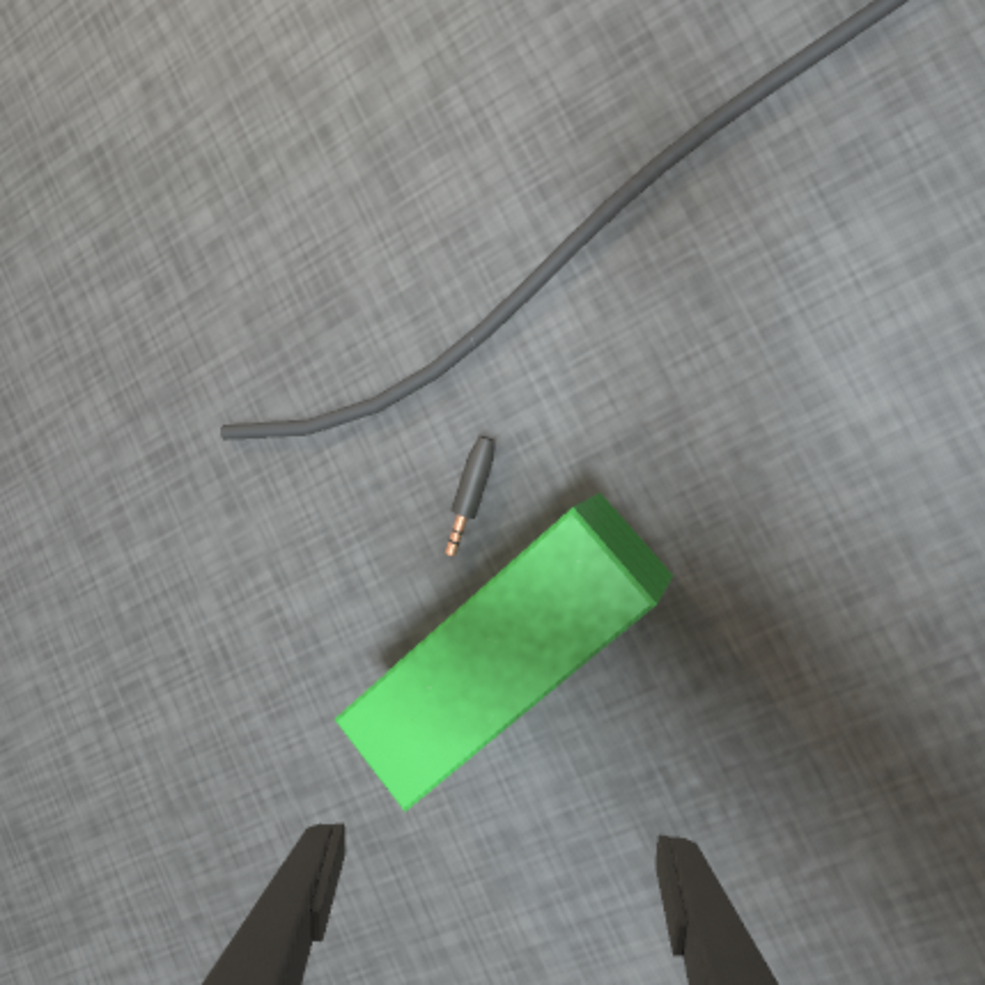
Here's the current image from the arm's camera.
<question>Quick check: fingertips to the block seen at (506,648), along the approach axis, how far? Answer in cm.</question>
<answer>About 8.6 cm.</answer>
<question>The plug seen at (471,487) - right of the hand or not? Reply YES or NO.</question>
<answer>NO.</answer>
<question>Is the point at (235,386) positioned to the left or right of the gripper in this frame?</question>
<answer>Left.</answer>
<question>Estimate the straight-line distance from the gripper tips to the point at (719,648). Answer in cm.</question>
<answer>About 12.8 cm.</answer>
